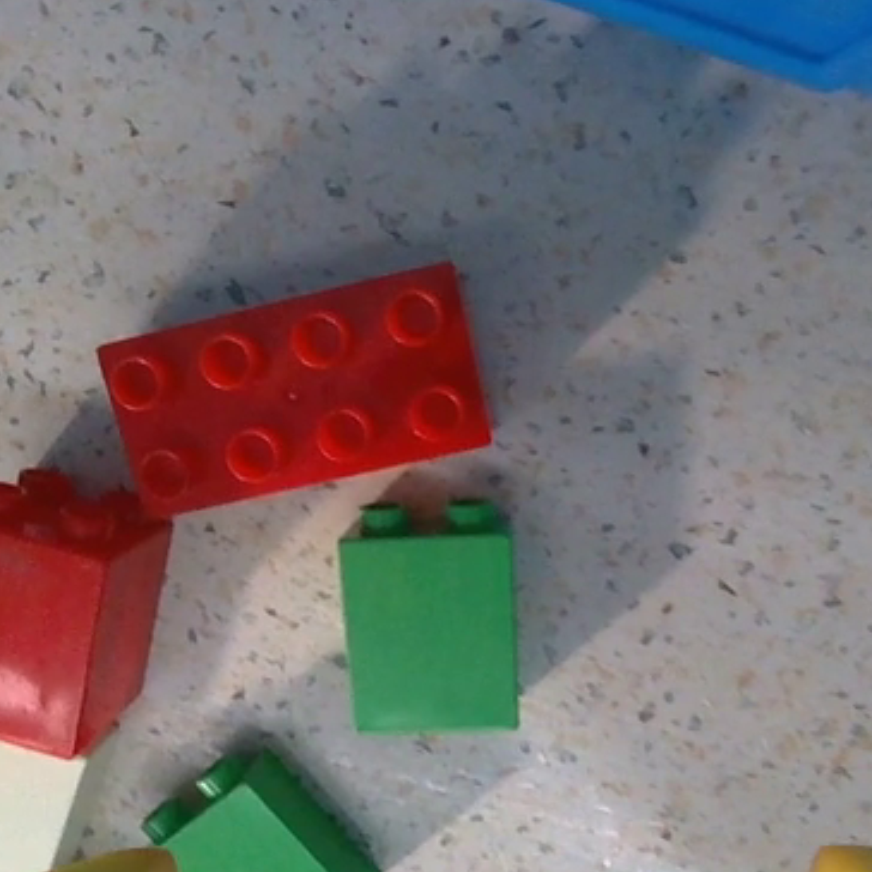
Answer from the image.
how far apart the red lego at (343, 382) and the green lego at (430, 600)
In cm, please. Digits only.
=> 4.2
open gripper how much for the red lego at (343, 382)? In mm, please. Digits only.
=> 31
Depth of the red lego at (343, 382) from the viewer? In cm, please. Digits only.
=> 15.9
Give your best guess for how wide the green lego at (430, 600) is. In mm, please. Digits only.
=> 31
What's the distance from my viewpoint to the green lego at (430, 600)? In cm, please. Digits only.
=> 17.1
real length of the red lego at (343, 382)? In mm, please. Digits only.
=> 62
